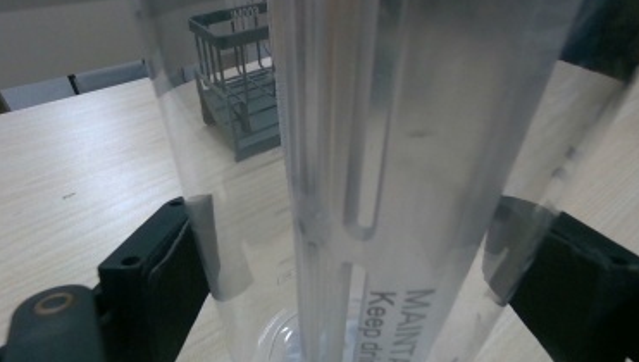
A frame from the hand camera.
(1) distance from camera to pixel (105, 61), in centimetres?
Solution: 144.2 centimetres
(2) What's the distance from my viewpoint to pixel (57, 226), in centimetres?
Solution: 25.6 centimetres
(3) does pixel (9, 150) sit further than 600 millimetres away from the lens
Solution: nope
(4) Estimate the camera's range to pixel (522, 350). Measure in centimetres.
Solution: 17.7 centimetres
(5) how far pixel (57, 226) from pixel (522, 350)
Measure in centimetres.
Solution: 29.4 centimetres
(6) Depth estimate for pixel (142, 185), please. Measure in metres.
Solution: 0.293 metres
